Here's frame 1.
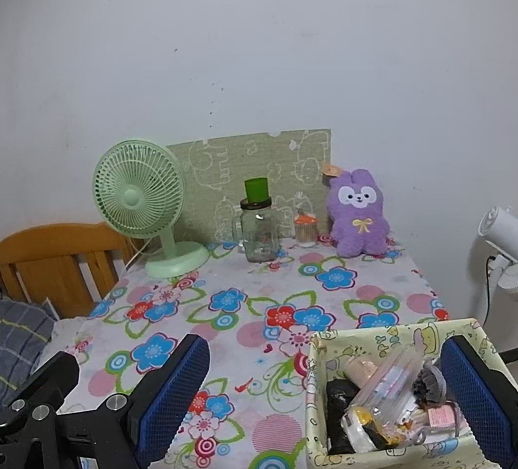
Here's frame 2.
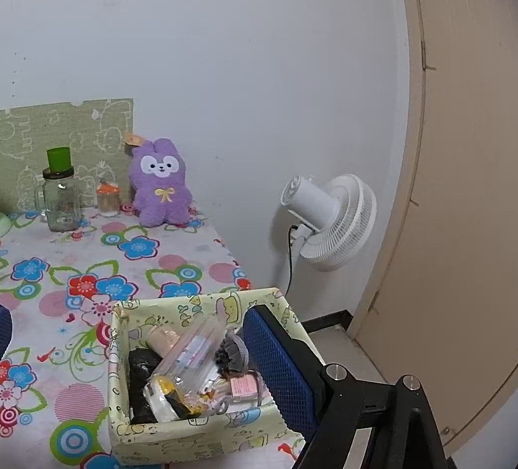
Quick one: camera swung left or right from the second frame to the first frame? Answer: Left
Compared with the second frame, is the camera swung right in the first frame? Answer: No
